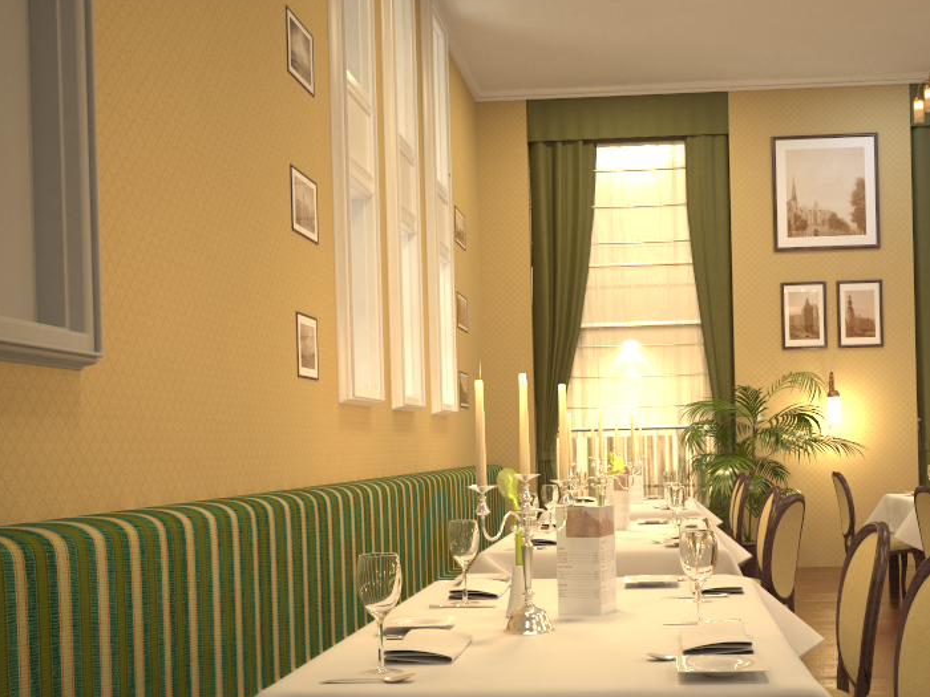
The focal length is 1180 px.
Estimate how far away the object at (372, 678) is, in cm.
218.4
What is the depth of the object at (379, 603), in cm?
227.1
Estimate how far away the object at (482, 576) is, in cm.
372.6
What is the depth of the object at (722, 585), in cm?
343.0
